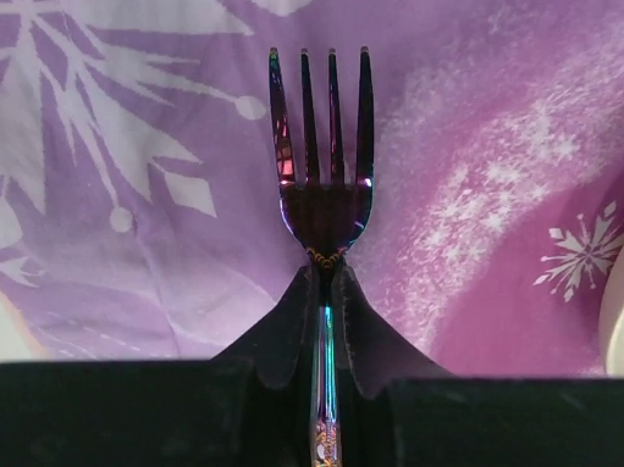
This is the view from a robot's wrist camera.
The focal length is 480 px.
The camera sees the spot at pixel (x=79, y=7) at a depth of 10.0 cm.
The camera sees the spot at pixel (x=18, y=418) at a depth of 3.3 cm.
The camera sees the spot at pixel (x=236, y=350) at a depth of 8.5 cm.
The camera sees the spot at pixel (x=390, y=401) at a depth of 3.6 cm.
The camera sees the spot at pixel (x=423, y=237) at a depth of 15.4 cm.
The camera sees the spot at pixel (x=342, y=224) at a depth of 13.1 cm.
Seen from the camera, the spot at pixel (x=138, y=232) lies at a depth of 13.8 cm.
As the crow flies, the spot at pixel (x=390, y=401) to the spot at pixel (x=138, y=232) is 11.7 cm.
